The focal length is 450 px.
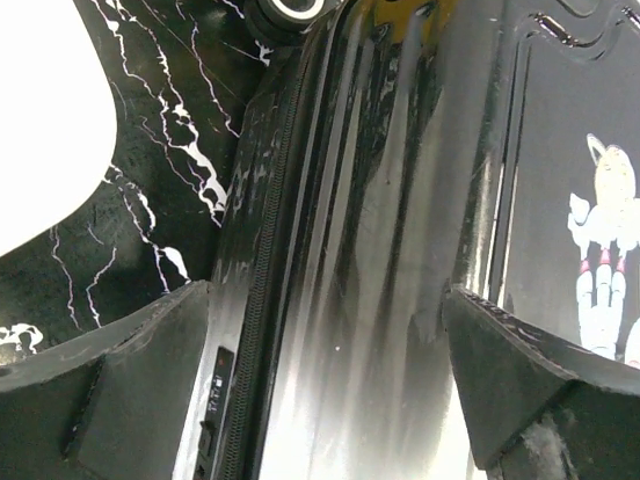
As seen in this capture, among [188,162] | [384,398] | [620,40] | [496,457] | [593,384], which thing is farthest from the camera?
[188,162]

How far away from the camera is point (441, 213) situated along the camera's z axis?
0.154 m

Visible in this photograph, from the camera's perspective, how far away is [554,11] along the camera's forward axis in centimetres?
18.2

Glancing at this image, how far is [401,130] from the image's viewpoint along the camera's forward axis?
174mm

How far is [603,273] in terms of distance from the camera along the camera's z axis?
0.200m

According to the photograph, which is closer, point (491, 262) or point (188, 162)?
point (491, 262)

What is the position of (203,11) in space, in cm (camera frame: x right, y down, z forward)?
(-8.9, -17.5, 34.3)

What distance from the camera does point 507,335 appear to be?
98 mm

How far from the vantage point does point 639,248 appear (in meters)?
0.219

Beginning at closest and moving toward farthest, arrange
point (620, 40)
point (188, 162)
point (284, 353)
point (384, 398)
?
point (384, 398) < point (284, 353) < point (620, 40) < point (188, 162)

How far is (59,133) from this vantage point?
225 mm

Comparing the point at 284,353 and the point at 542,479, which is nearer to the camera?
the point at 542,479

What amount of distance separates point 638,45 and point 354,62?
0.476 feet

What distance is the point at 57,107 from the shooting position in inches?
8.89

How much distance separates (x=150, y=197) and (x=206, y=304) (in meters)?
0.194

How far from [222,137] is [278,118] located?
0.358 feet

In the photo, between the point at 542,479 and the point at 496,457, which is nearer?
the point at 542,479

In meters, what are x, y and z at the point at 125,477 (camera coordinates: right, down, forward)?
(-0.039, 0.048, 0.091)

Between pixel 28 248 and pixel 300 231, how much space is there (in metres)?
0.189

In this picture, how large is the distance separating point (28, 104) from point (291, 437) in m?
0.199

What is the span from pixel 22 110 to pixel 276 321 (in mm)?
161

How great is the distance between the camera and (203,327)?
14.4cm

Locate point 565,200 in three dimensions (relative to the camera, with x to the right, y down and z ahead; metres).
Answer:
(0.102, -0.017, 0.184)
